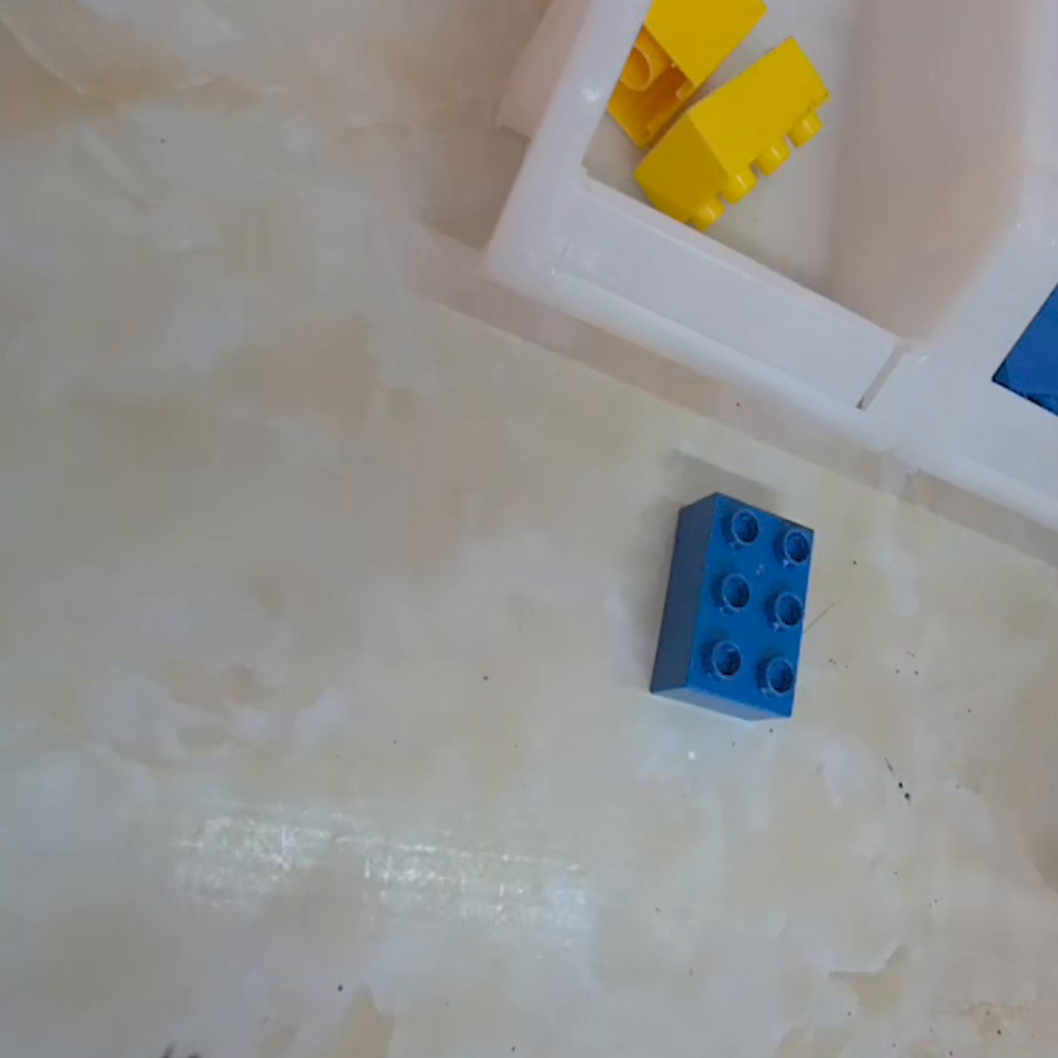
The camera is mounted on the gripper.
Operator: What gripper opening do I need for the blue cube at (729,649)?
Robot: Around 3.7 centimetres across.
